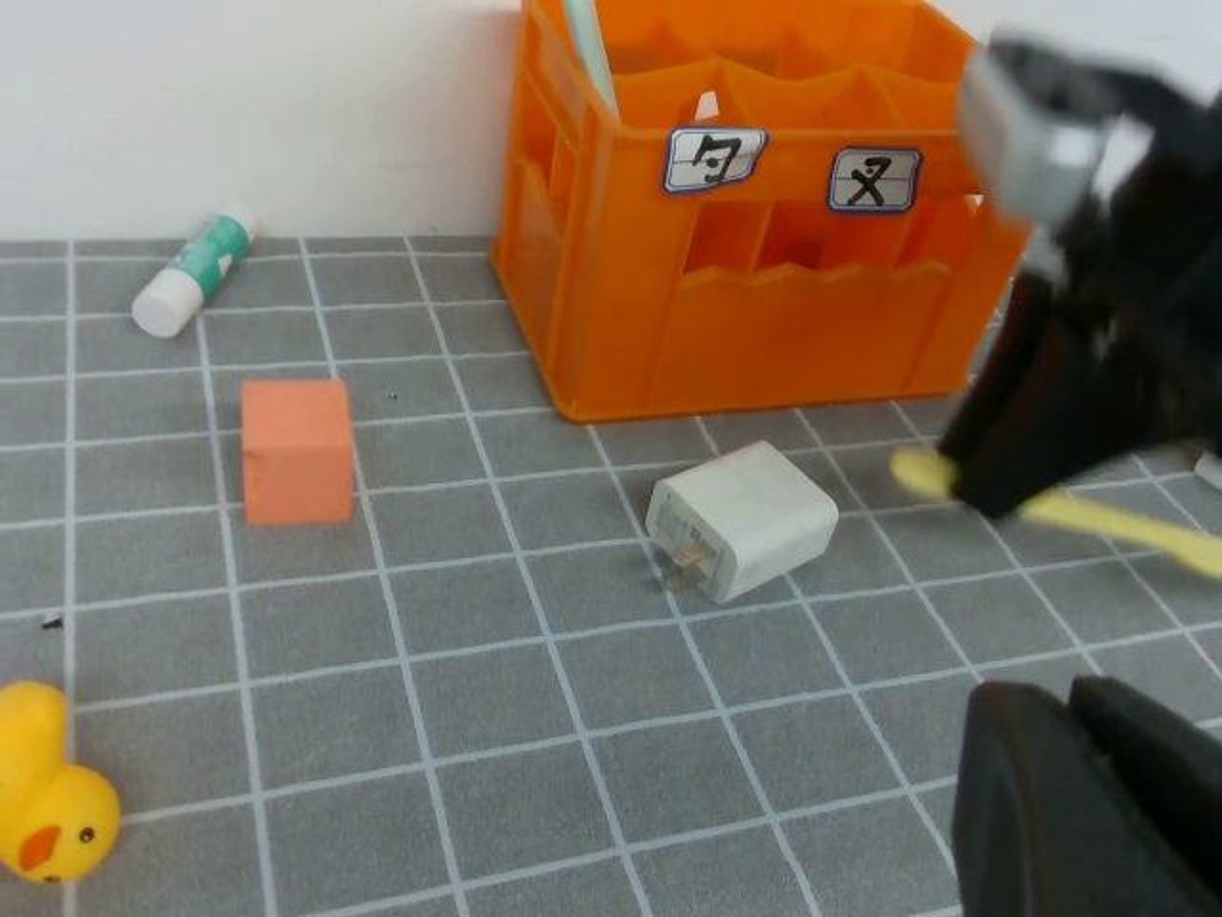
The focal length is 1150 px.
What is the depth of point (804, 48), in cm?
52.8
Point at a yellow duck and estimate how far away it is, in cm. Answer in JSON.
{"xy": [62, 812], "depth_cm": 29.2}
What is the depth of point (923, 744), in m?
0.395
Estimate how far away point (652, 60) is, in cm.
51.8
